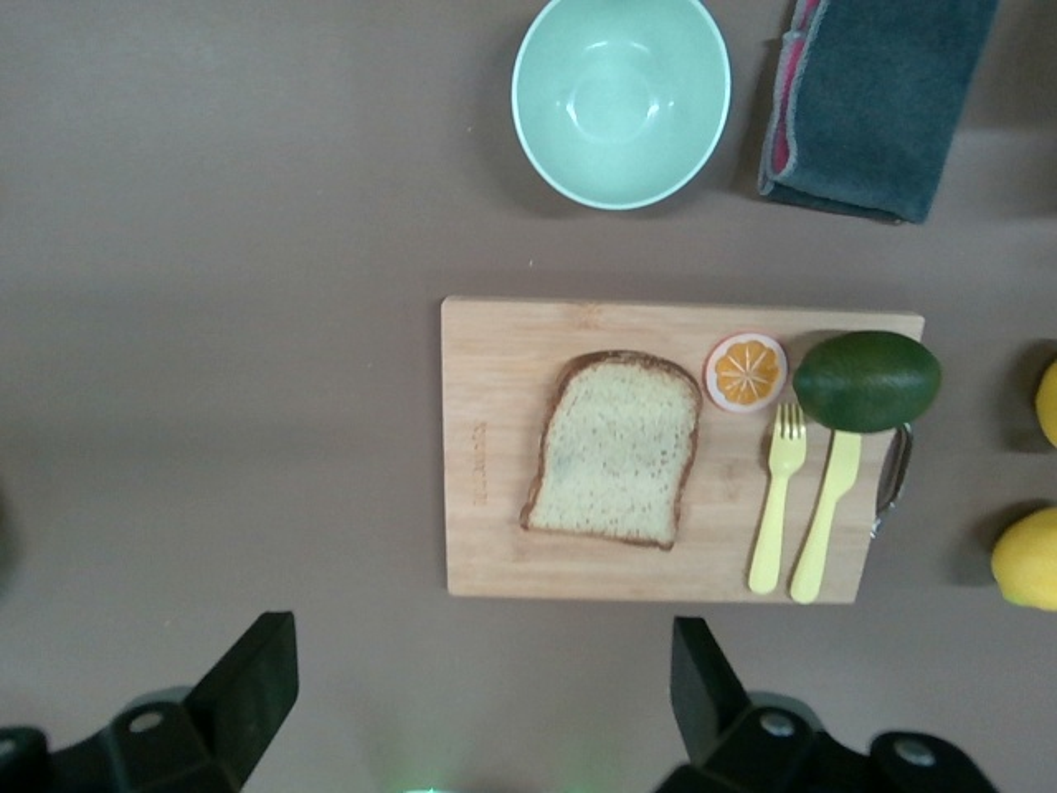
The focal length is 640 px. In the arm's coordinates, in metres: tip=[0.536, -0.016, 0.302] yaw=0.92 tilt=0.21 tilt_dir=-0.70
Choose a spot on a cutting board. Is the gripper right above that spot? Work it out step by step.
Cutting board: at (507, 347)
Spot straight below the gripper: (515, 350)
Error right in the picture ≈ -0.005 m
Error up in the picture ≈ 0.002 m
Picture right, in the arm's axes = (cos(yaw), sin(yaw)) = (cos(0.92), sin(0.92)) = (0.606, 0.796)
Picture up, in the arm's axes = (-sin(yaw), cos(yaw)) = (-0.796, 0.606)
Move = error right * picture right + error up * picture up = -0.005 * (0.606, 0.796) + 0.002 * (-0.796, 0.606) = (-0.005, -0.003) m
Goal = tip + move = (0.536, -0.016) + (-0.005, -0.003) = (0.531, -0.019) m
Length of the move = sqrt((-0.005)^2 + (-0.003)^2) = 0.006 m
Lined up (within 0.02 m)? 0.006 < 0.02, so yes
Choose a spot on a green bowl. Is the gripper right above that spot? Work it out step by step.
Green bowl: at (621, 81)
Spot straight below the gripper: (515, 350)
Error right in the picture ≈ 0.066 m
Error up in the picture ≈ 0.167 m
Picture right, in the arm's axes = (cos(yaw), sin(yaw)) = (cos(0.92), sin(0.92)) = (0.606, 0.796)
Picture up, in the arm's axes = (-sin(yaw), cos(yaw)) = (-0.796, 0.606)
Move = error right * picture right + error up * picture up = 0.066 * (0.606, 0.796) + 0.167 * (-0.796, 0.606) = (-0.093, 0.154) m
Goal = tip + move = (0.536, -0.016) + (-0.093, 0.154) = (0.443, 0.138) m
Length of the move = sqrt((-0.093)^2 + 0.154^2) = 0.180 m
Lined up (within 0.02 m)? 0.180 >= 0.02, so no
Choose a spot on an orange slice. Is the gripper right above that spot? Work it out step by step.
Orange slice: at (747, 367)
Spot straight below the gripper: (515, 350)
Error right in the picture ≈ 0.159 m
Error up in the picture ≈ -0.012 m
Picture right, in the arm's axes = (cos(yaw), sin(yaw)) = (cos(0.92), sin(0.92)) = (0.606, 0.796)
Picture up, in the arm's axes = (-sin(yaw), cos(yaw)) = (-0.796, 0.606)
Move = error right * picture right + error up * picture up = 0.159 * (0.606, 0.796) + (-0.012) * (-0.796, 0.606) = (0.106, 0.119) m
Goal = tip + move = (0.536, -0.016) + (0.106, 0.119) = (0.642, 0.103) m
Length of the move = sqrt(0.106^2 + 0.119^2) = 0.159 m
Lined up (within 0.02 m)? 0.159 >= 0.02, so no
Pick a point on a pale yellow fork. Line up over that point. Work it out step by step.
Pale yellow fork: at (786, 455)
Spot straight below the gripper: (515, 350)
Error right in the picture ≈ 0.192 m
Error up in the picture ≈ -0.077 m
Picture right, in the arm's axes = (cos(yaw), sin(yaw)) = (cos(0.92), sin(0.92)) = (0.606, 0.796)
Picture up, in the arm's axes = (-sin(yaw), cos(yaw)) = (-0.796, 0.606)
Move = error right * picture right + error up * picture up = 0.192 * (0.606, 0.796) + (-0.077) * (-0.796, 0.606) = (0.178, 0.106) m
Goal = tip + move = (0.536, -0.016) + (0.178, 0.106) = (0.714, 0.090) m
Length of the move = sqrt(0.178^2 + 0.106^2) = 0.207 m
Lined up to begin with (within 0.02 m)? 0.207 >= 0.02, so no
